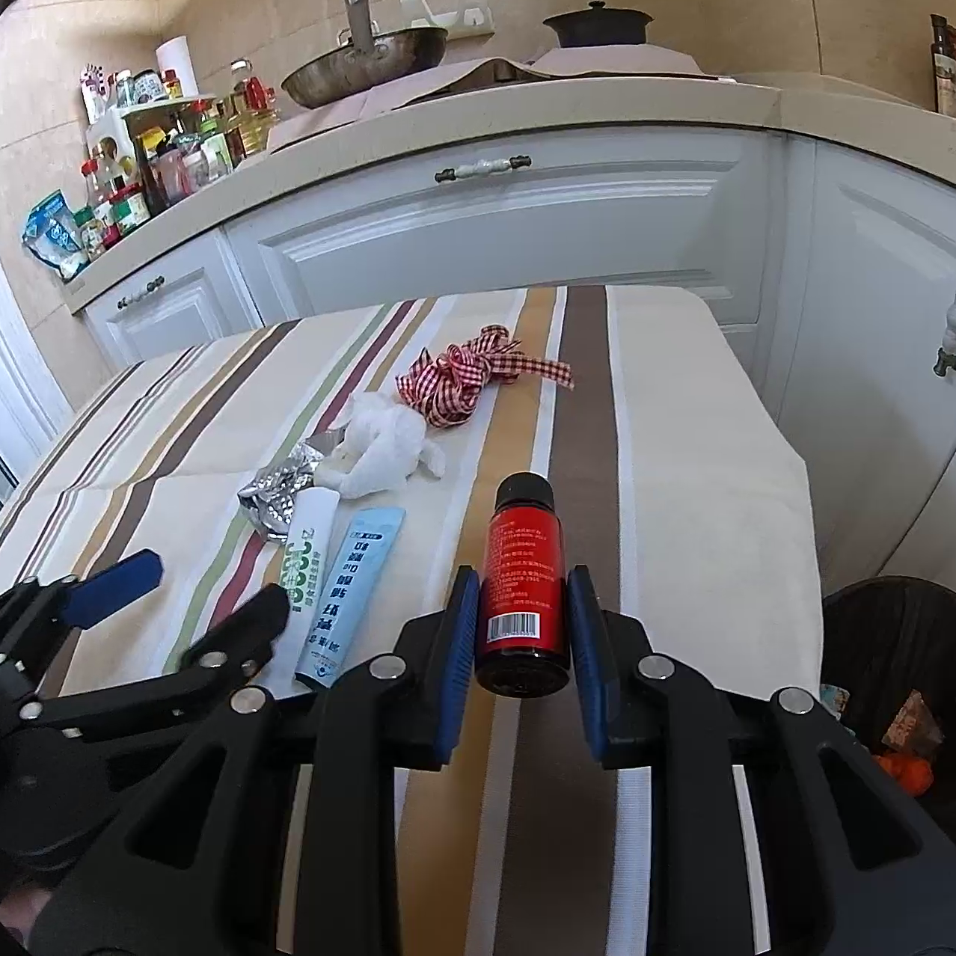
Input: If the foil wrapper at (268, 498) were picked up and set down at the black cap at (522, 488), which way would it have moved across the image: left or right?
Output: right
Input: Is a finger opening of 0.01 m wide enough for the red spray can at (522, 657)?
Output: no
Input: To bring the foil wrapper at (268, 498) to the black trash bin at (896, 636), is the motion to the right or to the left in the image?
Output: right
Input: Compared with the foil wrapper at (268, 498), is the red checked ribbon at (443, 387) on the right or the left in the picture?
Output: right
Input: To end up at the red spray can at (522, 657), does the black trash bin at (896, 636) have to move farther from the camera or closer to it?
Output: closer
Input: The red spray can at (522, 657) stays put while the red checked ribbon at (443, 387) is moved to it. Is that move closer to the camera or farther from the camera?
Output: closer
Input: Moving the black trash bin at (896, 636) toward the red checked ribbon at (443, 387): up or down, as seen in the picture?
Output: up
